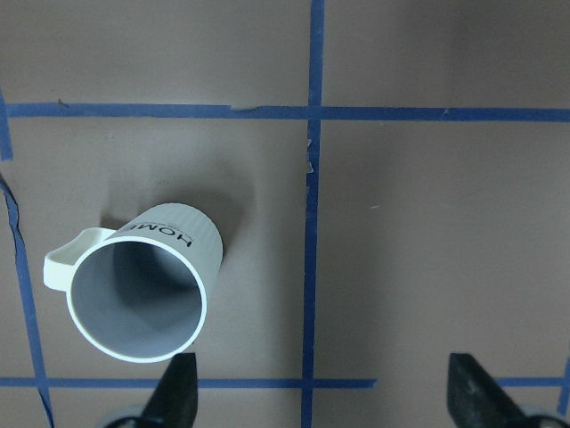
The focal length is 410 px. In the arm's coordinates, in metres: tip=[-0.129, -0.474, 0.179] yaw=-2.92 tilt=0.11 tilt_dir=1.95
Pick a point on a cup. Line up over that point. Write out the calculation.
Cup: at (137, 281)
Going straight down, the gripper lands at: (299, 235)
Offset right in the picture: about -0.131 m
Offset up in the picture: about -0.029 m
Picture right, in the arm's axes = (cos(yaw), sin(yaw)) = (cos(-2.92), sin(-2.92)) = (-0.976, -0.220)
Picture up, in the arm's axes = (-sin(yaw), cos(yaw)) = (0.220, -0.976)
Move = offset right * picture right + offset up * picture up = -0.131 * (-0.976, -0.220) + (-0.029) * (0.220, -0.976) = (0.121, 0.057) m
Target = tip + move = (-0.129, -0.474) + (0.121, 0.057) = (-0.008, -0.417) m
Distance to move = sqrt(0.121^2 + 0.057^2) = 0.134 m
Lined up before the move (within 0.02 m)? 0.134 >= 0.02, so no
